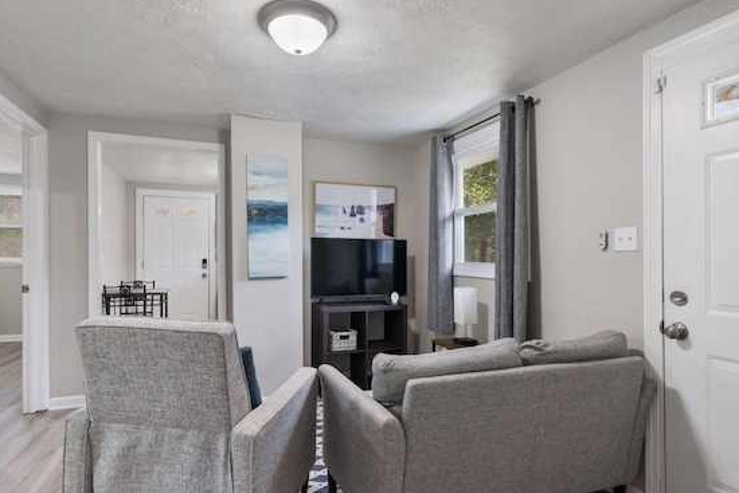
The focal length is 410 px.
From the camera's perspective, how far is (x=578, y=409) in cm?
179

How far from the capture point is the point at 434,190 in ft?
12.1

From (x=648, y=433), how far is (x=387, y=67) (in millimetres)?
2390

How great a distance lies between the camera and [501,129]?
2813mm

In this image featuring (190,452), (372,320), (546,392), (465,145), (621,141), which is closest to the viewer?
(190,452)

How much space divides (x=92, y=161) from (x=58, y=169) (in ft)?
0.83

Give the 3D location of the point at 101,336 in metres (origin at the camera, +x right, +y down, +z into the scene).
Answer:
(-0.95, 0.32, 1.40)

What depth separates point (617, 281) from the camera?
222 cm

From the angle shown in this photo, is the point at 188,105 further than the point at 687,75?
Yes

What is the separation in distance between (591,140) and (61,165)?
384cm

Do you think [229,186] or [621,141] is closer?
[621,141]

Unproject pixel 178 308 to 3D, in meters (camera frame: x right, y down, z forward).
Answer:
(-2.92, 0.94, 6.06)

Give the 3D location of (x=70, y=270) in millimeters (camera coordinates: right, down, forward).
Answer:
(-2438, 196, 3206)

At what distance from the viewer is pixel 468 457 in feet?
5.31

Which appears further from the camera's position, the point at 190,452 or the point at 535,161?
the point at 535,161

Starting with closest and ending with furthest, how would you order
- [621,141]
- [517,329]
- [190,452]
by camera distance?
[190,452] → [621,141] → [517,329]

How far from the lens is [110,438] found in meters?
1.46

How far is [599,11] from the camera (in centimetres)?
192

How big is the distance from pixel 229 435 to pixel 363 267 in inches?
95.5

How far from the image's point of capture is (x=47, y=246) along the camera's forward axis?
10.3 ft

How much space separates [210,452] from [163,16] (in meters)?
1.92

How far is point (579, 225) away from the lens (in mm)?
2421

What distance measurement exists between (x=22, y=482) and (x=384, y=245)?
296 cm
